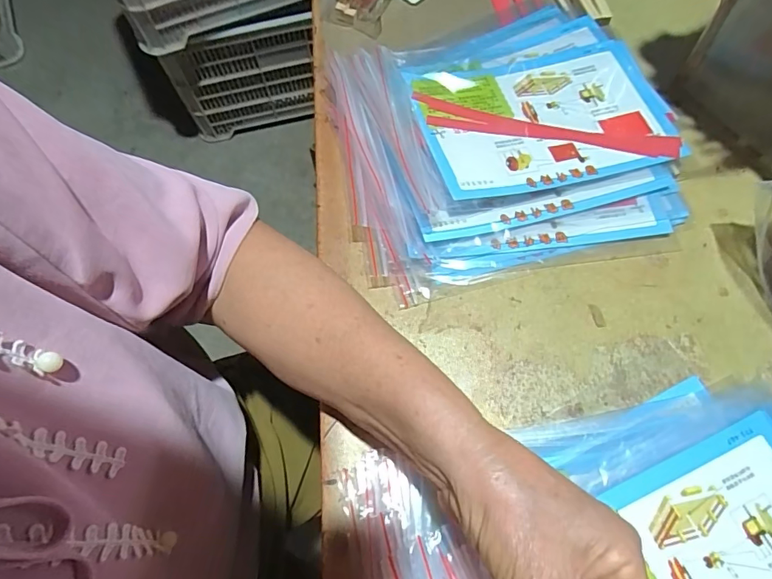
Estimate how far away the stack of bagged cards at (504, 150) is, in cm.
38.2
